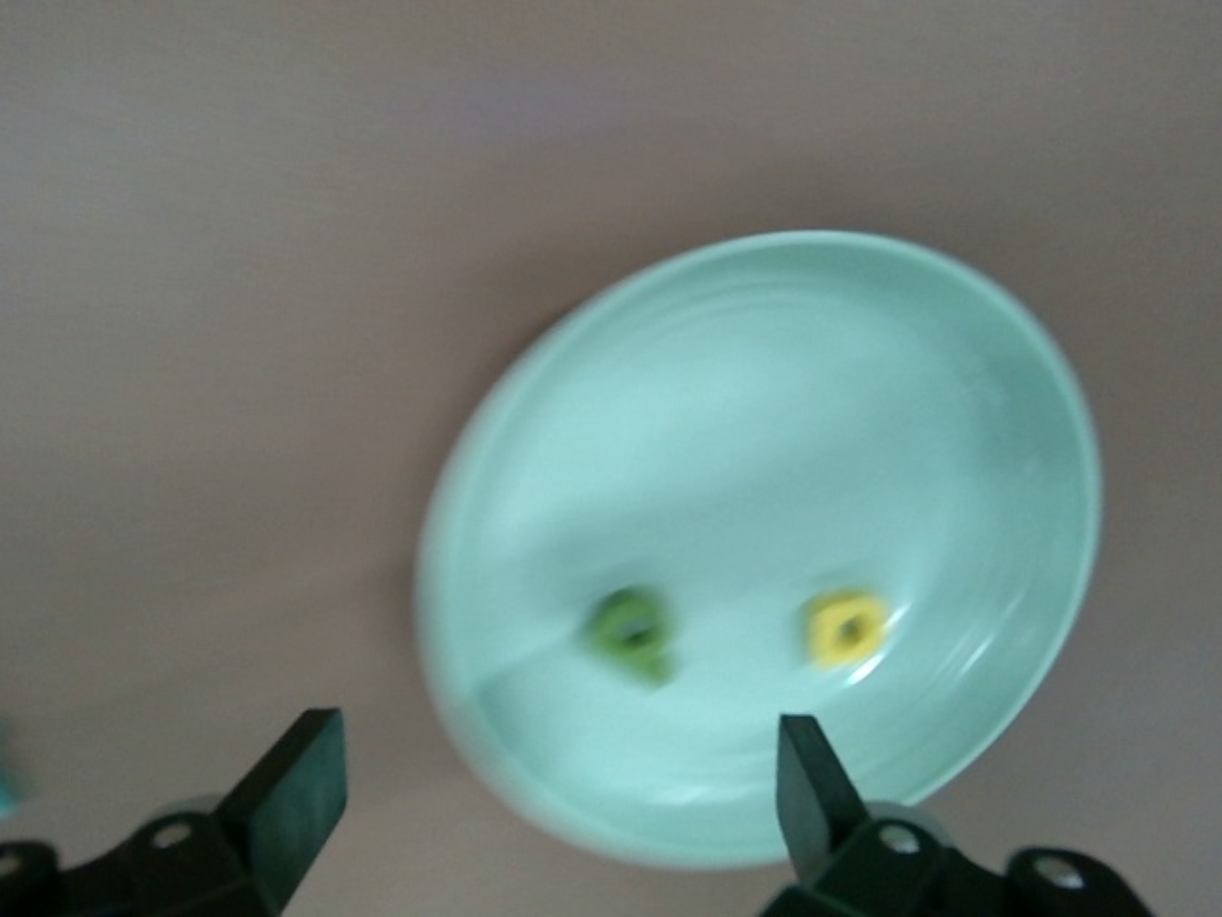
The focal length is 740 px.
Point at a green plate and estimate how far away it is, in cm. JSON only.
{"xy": [787, 419], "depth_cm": 21.7}
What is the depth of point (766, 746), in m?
0.25
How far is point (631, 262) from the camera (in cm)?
20.1
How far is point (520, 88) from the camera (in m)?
0.18
